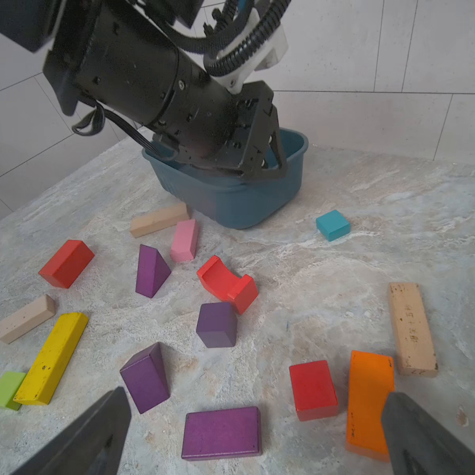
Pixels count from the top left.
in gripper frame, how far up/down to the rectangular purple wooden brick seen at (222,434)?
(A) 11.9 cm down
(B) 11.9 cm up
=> A
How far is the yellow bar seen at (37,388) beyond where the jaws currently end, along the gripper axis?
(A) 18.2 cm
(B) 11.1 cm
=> B
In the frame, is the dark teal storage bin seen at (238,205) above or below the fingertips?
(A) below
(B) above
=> B
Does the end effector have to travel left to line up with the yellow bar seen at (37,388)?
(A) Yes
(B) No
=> A
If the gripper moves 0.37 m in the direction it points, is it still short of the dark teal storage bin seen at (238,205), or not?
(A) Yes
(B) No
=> B
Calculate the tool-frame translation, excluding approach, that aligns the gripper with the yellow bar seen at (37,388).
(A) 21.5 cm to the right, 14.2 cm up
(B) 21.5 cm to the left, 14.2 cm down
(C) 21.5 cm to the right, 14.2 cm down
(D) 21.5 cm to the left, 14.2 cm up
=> B
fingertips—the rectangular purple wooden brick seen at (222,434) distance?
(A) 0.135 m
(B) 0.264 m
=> A
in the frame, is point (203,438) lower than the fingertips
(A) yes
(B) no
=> A
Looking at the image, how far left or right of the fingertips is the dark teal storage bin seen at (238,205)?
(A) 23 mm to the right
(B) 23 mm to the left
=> B
